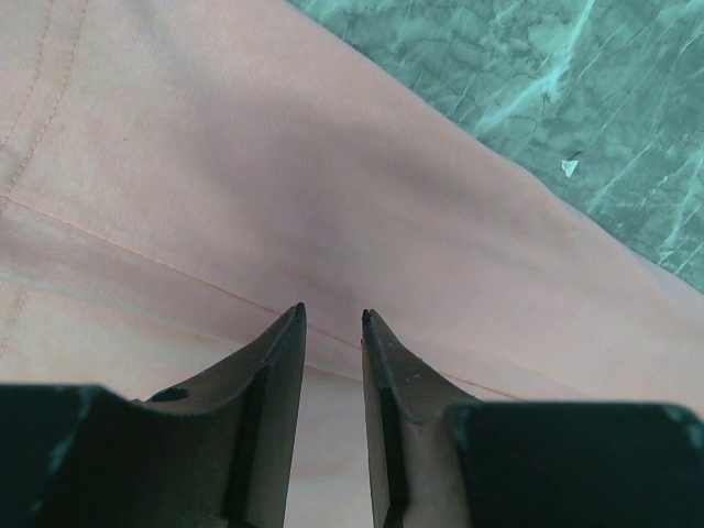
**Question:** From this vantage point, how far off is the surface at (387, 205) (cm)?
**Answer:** That's 17.4 centimetres.

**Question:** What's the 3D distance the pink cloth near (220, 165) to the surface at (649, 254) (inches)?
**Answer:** Around 9.2 inches.

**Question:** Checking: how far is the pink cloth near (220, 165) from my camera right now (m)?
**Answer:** Maybe 0.148 metres.

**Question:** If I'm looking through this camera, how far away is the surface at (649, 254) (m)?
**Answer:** About 0.239 metres.

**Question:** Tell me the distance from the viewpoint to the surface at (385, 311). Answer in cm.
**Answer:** 19.0 centimetres.

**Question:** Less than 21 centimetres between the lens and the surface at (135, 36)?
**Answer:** Yes.

